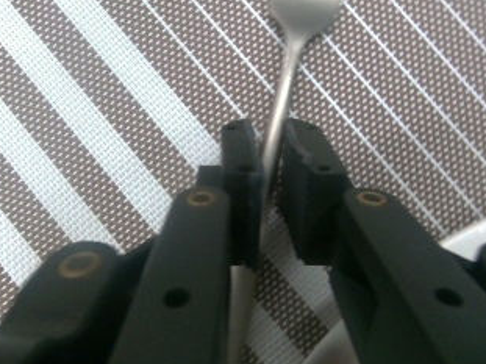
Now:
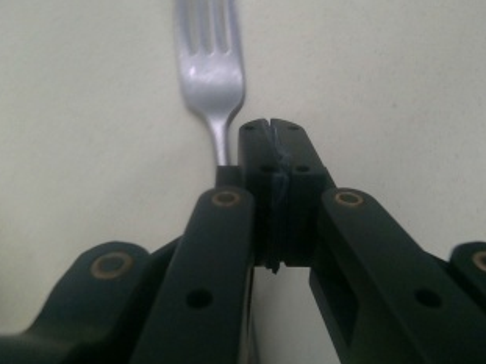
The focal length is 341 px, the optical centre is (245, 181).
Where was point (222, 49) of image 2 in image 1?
out of view
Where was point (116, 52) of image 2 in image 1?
out of view
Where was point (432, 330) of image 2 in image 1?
on the gripper
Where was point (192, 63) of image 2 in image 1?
out of view
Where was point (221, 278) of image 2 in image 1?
on the gripper
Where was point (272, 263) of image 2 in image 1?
on the gripper
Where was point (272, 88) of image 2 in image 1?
out of view
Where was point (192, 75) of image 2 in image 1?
out of view
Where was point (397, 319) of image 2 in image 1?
on the gripper
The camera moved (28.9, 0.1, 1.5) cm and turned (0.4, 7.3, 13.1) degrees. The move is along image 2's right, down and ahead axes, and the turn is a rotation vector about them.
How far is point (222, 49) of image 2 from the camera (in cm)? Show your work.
In image 1: out of view, so can't triangulate
Depth ~ 12.5 cm
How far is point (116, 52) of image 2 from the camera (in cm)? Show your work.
In image 1: out of view, so can't triangulate
Depth ~ 12.1 cm
